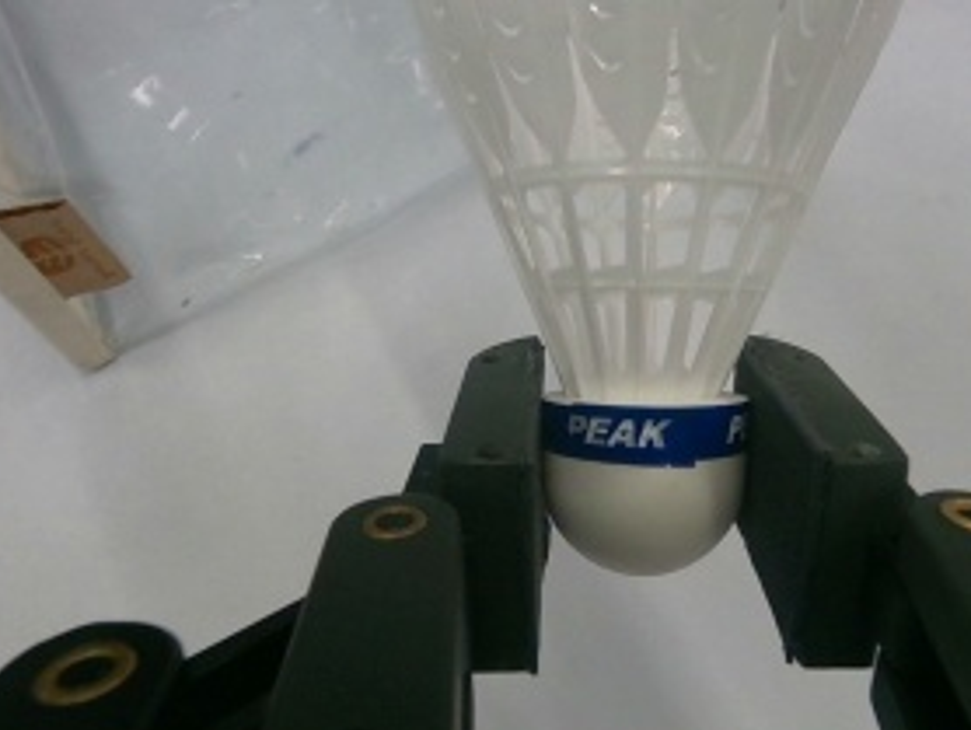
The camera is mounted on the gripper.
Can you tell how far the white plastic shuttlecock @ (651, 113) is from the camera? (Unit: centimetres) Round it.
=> 8 centimetres
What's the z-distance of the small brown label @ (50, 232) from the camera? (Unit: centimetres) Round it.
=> 18 centimetres
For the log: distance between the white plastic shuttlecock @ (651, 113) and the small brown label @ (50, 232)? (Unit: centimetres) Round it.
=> 17 centimetres
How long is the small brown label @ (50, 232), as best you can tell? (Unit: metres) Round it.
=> 0.03 metres
